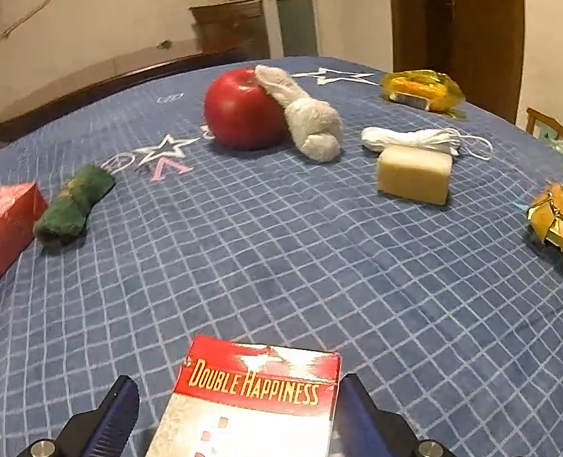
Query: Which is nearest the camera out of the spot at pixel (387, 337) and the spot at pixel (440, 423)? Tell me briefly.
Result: The spot at pixel (440, 423) is closer.
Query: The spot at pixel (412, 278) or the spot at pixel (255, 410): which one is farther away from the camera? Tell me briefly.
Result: I'd go with the spot at pixel (412, 278).
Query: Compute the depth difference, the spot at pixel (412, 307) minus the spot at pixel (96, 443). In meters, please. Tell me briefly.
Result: 0.093 m more distance.
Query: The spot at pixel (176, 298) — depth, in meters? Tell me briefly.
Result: Roughly 0.172 m.
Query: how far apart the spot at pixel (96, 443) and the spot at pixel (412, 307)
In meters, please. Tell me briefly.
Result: Just about 0.147 m.
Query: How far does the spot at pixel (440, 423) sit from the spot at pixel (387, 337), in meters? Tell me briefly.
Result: The distance is about 0.047 m.
